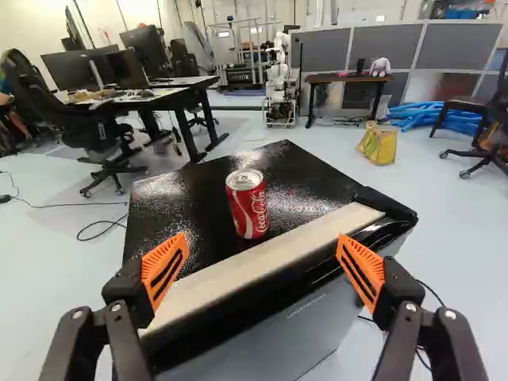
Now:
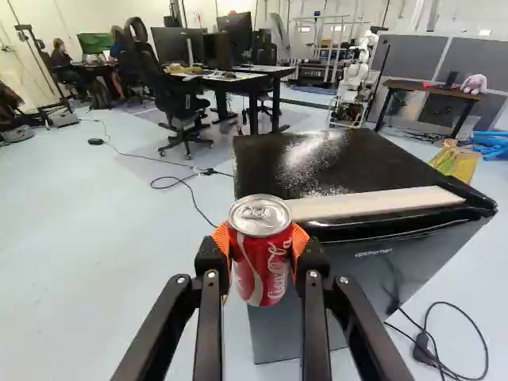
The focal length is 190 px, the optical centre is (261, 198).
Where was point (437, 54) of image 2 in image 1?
[344, 45]
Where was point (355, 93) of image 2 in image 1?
[282, 92]
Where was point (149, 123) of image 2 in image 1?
[66, 161]
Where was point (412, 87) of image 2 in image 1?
[329, 79]
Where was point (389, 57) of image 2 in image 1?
[304, 54]
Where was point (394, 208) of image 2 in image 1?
[314, 249]
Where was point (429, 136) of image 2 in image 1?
[354, 120]
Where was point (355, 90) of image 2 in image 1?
[281, 90]
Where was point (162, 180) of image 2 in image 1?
[91, 228]
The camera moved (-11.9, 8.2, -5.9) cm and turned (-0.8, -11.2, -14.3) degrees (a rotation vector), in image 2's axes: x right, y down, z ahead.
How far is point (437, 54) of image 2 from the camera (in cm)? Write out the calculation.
Same point in image 1: (344, 45)
Lens distortion: too large to triangulate
Depth by eye ≈ 234.2 cm
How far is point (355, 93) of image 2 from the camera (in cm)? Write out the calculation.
Same point in image 1: (282, 92)
Lens distortion: small
Without the rotation = (282, 92) rotated by (0.8, 11.2, 14.3) degrees = (349, 96)
Shift in x = 349 - 355 = -6 px, too small to triangulate
Depth by eye ≈ 262.2 cm
